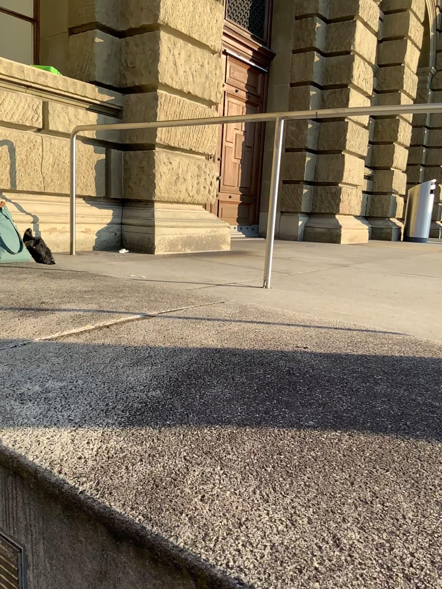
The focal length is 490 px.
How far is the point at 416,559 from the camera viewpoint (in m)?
0.61

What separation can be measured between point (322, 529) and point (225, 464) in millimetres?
199

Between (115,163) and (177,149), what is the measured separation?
61 cm

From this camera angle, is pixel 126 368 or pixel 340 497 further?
pixel 126 368

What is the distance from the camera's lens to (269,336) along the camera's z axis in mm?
1620

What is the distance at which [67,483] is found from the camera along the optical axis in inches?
29.9

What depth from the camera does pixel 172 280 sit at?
2.78 meters

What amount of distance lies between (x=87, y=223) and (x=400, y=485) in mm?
4002

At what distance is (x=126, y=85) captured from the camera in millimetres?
4617

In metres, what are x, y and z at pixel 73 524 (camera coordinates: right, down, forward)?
(-0.29, 0.47, 0.96)

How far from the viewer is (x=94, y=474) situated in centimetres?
76

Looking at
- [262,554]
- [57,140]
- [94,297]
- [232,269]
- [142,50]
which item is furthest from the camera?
[142,50]

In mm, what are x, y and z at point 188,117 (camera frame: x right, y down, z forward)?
(-310, -1689, 4836)

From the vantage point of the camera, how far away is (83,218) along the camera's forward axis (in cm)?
435

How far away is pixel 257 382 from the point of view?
1.18 m

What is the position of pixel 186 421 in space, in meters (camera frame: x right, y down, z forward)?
(-0.07, 0.26, 0.96)

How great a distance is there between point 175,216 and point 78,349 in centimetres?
342

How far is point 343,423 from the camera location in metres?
0.97

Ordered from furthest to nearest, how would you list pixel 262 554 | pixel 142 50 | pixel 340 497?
1. pixel 142 50
2. pixel 340 497
3. pixel 262 554

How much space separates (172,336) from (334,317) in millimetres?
835

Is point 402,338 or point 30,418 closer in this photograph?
point 30,418

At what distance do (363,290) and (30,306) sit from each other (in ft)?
6.83

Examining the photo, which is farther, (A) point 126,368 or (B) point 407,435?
(A) point 126,368
